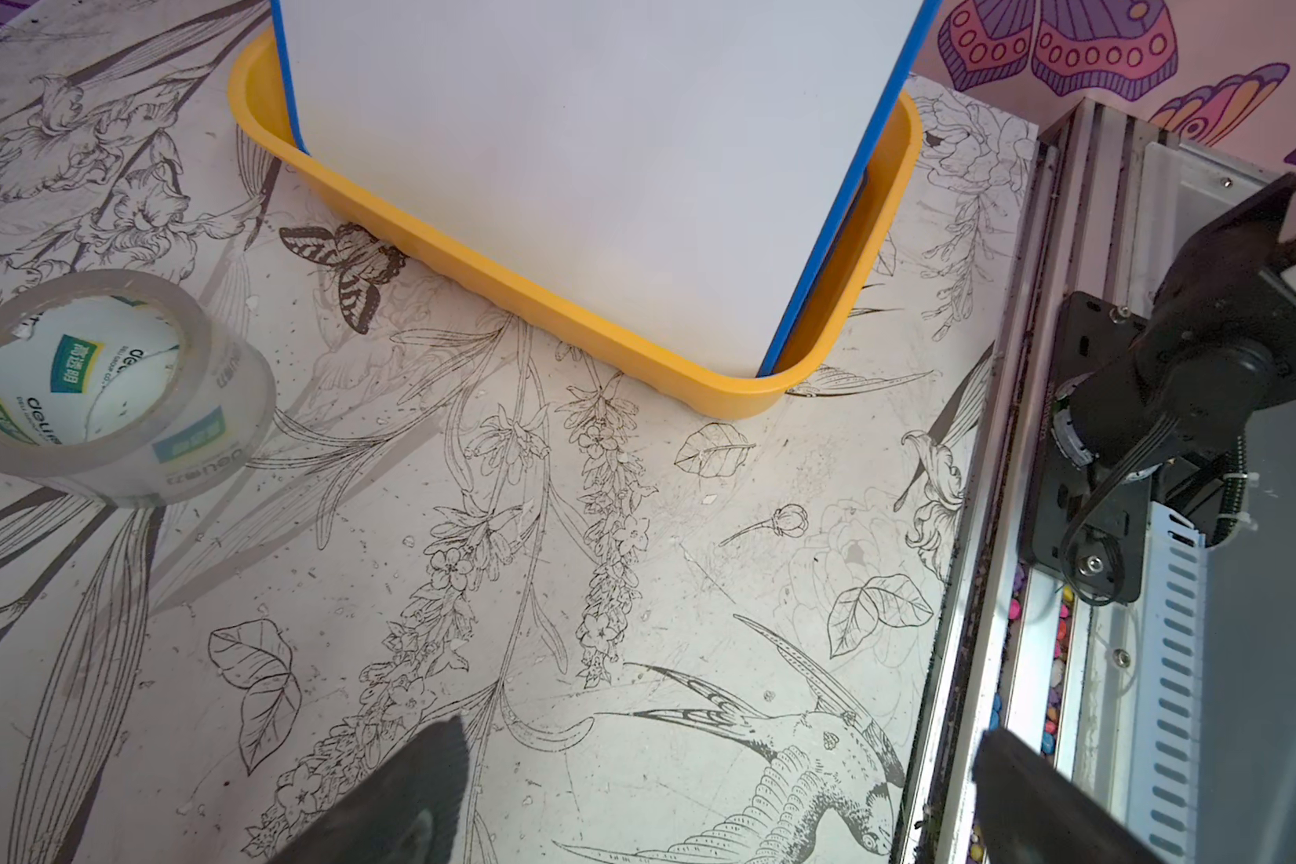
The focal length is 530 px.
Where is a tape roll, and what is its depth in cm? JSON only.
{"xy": [132, 393], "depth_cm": 28.9}
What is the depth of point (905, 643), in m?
0.299
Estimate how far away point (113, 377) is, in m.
0.286
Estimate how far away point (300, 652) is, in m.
0.261
